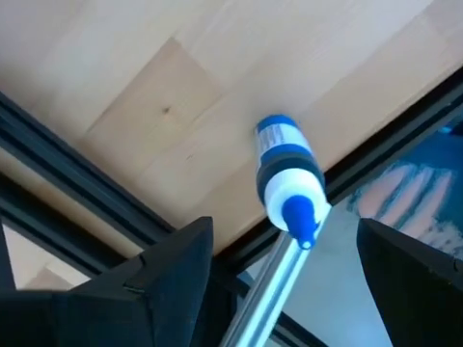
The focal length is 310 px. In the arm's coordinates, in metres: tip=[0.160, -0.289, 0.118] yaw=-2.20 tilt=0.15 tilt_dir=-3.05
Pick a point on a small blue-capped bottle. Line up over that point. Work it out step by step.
Small blue-capped bottle: at (289, 173)
Where the gripper would land: (267, 175)
Offset right in the image ≈ 0.009 m
Offset up in the image ≈ 0.003 m
Image right, in the arm's axes = (cos(yaw), sin(yaw)) = (cos(-2.20), sin(-2.20)) = (-0.589, -0.808)
Image up, in the arm's axes = (-sin(yaw), cos(yaw)) = (0.808, -0.589)
Move = offset right × image right + offset up × image up = 0.009 × (-0.589, -0.808) + 0.003 × (0.808, -0.589) = (-0.003, -0.009) m
Target = tip + move = (0.160, -0.289) + (-0.003, -0.009) = (0.157, -0.298) m
Distance to move = √((-0.003)² + (-0.009)²) = 0.009 m
Already lined up (within 0.02 m)? 0.009 < 0.02, so yes
